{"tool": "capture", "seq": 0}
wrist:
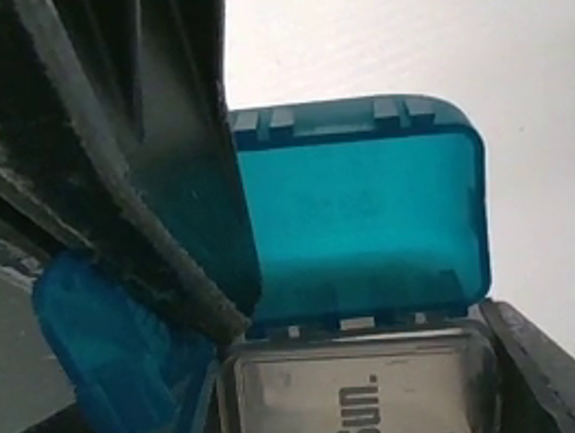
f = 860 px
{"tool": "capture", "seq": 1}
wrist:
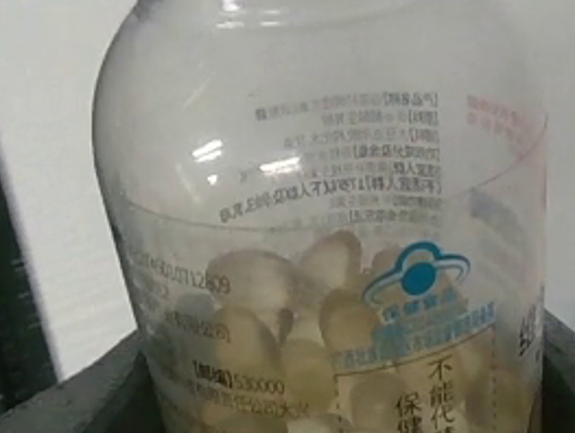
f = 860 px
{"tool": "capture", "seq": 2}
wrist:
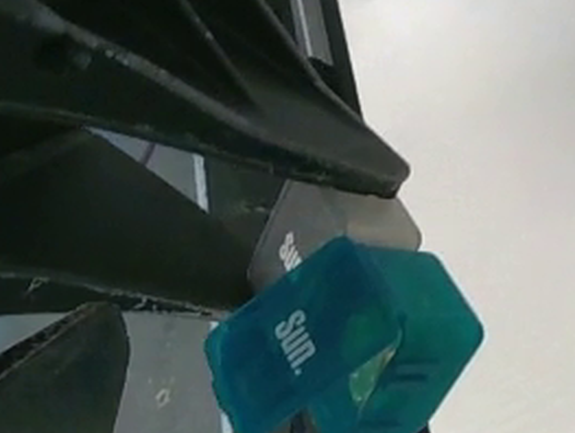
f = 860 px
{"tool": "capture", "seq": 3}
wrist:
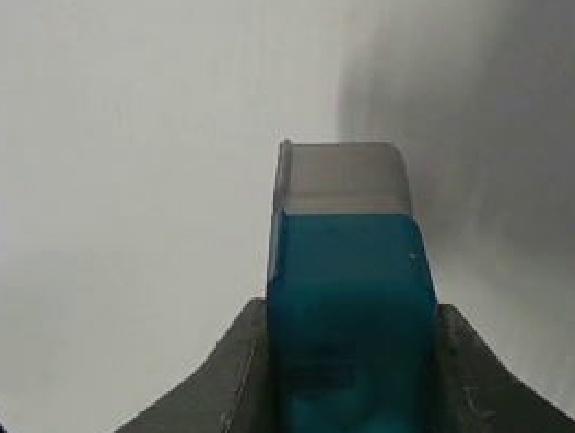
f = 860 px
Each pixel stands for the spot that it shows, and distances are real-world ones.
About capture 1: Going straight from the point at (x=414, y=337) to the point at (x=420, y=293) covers 5 millimeters.
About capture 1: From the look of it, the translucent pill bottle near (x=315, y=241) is 83 millimeters from the camera.
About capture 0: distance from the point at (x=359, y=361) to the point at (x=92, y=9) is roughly 67 millimeters
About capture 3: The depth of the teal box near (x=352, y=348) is 116 millimeters.
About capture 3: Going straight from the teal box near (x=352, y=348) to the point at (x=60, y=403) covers 290 millimeters.
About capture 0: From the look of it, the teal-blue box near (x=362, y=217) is 128 millimeters from the camera.
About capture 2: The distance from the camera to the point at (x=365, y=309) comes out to 161 millimeters.
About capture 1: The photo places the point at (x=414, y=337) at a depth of 88 millimeters.
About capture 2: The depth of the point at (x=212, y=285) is 207 millimeters.
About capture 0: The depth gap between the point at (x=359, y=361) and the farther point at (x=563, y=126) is 198 millimeters.
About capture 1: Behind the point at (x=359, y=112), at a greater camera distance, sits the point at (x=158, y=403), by 30 millimeters.
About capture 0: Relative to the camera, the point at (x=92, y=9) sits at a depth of 81 millimeters.
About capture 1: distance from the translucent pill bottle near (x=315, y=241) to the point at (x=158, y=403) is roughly 39 millimeters
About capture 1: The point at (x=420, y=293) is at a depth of 86 millimeters.
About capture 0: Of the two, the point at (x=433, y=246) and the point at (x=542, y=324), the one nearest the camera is the point at (x=433, y=246).
